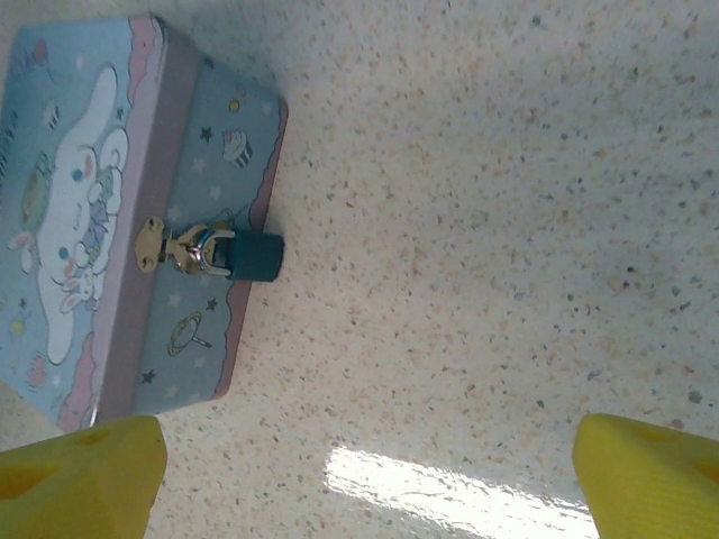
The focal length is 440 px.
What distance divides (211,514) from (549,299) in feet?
0.699

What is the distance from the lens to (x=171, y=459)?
261mm

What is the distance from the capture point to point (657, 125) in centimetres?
14.6

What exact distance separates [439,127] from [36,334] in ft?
0.669

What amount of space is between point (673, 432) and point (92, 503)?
0.333 ft

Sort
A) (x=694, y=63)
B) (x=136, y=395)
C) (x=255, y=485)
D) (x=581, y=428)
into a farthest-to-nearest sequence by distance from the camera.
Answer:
1. (x=255, y=485)
2. (x=136, y=395)
3. (x=694, y=63)
4. (x=581, y=428)

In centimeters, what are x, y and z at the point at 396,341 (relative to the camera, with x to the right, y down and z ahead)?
(1.5, 2.9, 19.1)

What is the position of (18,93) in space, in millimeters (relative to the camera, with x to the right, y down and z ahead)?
(-173, -91, 220)

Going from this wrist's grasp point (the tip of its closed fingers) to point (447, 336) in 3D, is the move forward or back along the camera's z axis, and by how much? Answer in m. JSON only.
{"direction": "forward", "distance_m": 0.086}

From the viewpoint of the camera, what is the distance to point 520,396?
16.4cm

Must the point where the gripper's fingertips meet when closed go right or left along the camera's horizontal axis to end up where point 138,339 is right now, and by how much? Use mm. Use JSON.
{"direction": "left", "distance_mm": 94}

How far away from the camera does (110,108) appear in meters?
0.178

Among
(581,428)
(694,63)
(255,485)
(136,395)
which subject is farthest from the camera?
(255,485)

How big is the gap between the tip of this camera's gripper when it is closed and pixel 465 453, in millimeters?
97

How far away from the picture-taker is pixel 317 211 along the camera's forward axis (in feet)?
0.706

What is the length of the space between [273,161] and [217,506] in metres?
0.190

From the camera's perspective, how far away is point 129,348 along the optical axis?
18.0 centimetres

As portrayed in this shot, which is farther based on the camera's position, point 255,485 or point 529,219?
point 255,485

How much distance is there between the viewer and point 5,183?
22.4 cm

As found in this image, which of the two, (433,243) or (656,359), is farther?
(433,243)

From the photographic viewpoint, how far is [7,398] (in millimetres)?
371

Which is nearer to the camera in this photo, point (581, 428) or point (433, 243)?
point (581, 428)

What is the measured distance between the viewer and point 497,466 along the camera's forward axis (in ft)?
0.548

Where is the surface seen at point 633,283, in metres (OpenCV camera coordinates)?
(0.092, 0.003, 0.148)

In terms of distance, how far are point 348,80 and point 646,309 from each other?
0.521 feet

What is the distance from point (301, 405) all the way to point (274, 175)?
117 mm

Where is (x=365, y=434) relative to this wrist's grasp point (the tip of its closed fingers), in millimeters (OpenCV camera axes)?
(1, 37, 103)
